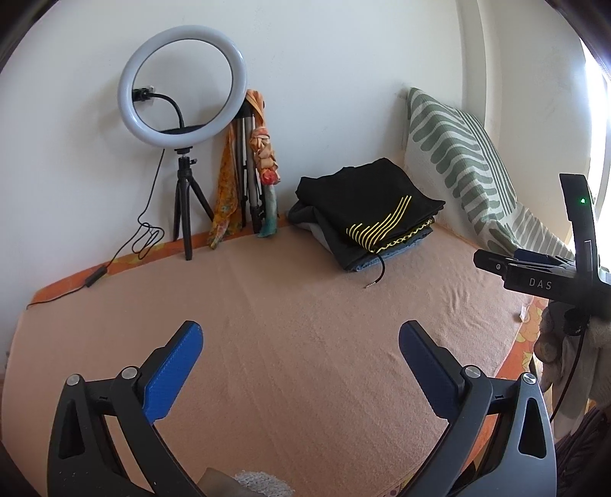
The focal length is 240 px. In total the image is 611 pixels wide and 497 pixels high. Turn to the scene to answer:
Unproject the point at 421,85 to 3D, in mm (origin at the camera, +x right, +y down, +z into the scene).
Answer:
(449, -642, 633)

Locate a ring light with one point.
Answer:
(181, 84)

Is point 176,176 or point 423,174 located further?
point 423,174

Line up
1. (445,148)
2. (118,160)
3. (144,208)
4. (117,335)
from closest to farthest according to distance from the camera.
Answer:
1. (117,335)
2. (118,160)
3. (144,208)
4. (445,148)

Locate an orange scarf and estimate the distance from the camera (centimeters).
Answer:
(264,153), 41.2 centimeters

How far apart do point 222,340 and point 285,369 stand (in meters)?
0.095

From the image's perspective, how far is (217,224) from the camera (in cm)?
49.3

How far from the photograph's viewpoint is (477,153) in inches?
24.80

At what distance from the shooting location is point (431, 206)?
0.439m

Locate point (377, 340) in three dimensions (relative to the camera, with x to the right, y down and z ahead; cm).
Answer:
(10.2, 11.5, 29.4)

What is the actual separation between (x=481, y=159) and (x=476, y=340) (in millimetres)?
724

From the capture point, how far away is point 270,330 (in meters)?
0.307

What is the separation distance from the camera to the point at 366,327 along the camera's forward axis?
313 mm

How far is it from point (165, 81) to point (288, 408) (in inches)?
22.72

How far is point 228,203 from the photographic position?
19.41 inches

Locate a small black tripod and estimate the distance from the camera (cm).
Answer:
(185, 207), 41.2 cm

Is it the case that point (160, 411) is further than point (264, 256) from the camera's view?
No

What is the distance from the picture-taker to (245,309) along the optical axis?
33.6 centimetres

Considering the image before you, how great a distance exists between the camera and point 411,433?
178mm

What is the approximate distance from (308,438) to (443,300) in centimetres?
31.0
